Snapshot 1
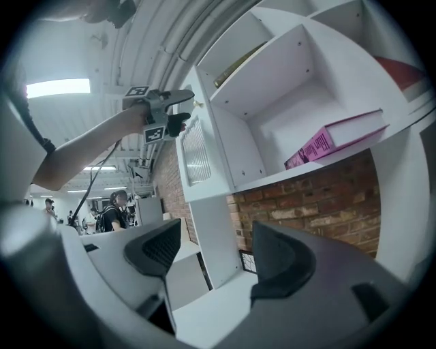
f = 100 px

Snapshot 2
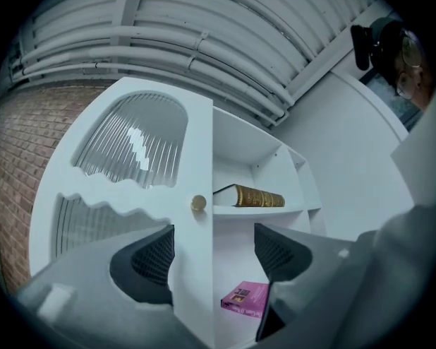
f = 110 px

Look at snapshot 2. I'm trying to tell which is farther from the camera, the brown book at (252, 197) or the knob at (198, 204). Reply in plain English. The brown book, I'd say.
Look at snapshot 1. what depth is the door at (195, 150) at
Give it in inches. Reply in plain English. 16.0 inches, roughly.
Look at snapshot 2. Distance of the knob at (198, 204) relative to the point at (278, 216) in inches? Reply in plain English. 17.4 inches
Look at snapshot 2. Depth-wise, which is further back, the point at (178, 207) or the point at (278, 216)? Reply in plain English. The point at (278, 216) is farther.
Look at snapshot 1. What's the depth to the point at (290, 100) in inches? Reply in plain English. 12.7 inches or so.
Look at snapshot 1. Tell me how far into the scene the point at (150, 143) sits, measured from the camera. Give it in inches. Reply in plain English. It's 9.5 inches away.
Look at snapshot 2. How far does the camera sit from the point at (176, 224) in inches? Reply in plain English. 5.2 inches from the camera.
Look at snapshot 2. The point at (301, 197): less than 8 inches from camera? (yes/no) no
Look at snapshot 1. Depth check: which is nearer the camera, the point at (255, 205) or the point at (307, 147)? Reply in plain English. Should be the point at (307, 147).
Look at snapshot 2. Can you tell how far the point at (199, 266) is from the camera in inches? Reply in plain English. About 4.7 inches from the camera.
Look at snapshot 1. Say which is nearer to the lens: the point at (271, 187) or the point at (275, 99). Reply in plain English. The point at (275, 99) is in front.
